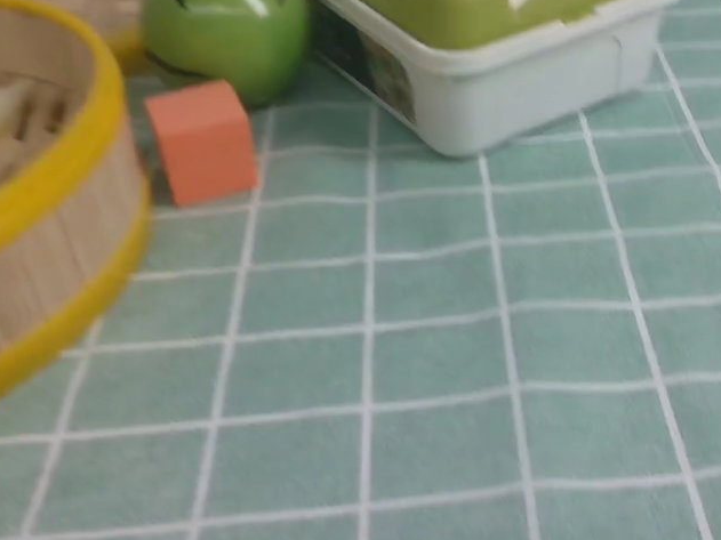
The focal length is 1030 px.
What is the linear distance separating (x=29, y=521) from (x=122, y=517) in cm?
2.8

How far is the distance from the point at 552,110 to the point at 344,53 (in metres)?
0.106

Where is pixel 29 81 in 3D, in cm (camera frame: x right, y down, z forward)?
(-13.8, -8.0, 45.4)

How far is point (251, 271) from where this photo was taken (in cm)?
40.1

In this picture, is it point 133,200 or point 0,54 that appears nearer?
point 133,200

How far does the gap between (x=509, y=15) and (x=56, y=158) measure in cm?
17.4

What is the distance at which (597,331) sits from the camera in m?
0.351

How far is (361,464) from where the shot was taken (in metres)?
0.320

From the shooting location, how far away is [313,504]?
1.017ft

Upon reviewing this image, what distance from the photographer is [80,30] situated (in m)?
0.425

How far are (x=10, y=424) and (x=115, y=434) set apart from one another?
3.6 cm

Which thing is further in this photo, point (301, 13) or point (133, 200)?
point (301, 13)

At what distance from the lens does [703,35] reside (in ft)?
1.658

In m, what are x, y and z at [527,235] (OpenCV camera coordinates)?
(0.064, -0.013, 0.397)

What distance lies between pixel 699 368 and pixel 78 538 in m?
0.197

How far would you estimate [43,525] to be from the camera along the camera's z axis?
1.040ft

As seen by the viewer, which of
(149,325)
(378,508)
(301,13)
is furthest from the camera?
(301,13)

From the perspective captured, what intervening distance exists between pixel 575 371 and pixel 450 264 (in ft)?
0.238

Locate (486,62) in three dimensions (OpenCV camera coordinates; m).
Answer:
(0.049, -0.081, 0.399)

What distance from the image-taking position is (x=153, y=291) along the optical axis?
399mm

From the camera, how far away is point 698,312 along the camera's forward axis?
0.351 m

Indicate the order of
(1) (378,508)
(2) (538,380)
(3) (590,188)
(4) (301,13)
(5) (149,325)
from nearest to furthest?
(1) (378,508), (2) (538,380), (5) (149,325), (3) (590,188), (4) (301,13)

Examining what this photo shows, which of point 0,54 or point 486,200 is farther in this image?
point 0,54
